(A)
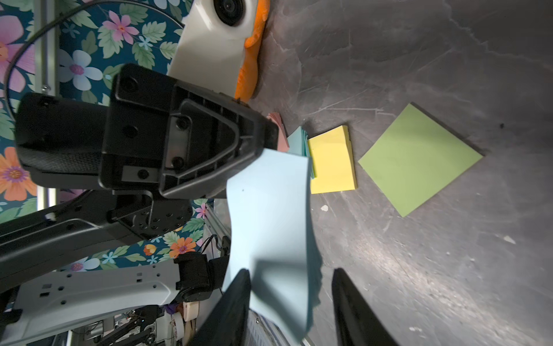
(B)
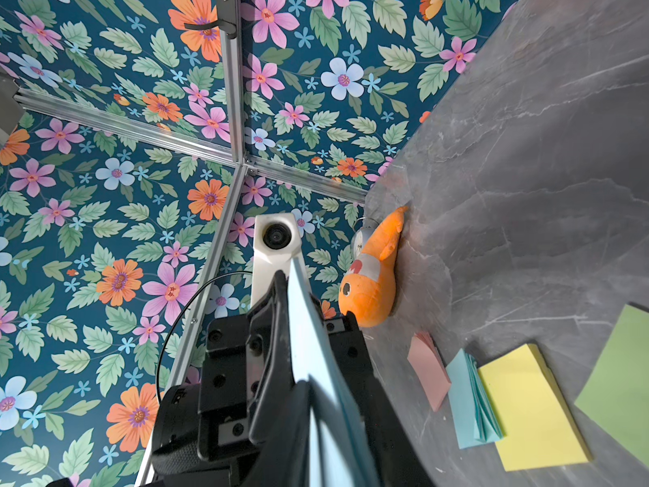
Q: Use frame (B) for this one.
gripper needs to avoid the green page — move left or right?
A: left
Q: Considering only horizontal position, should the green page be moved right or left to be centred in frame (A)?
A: left
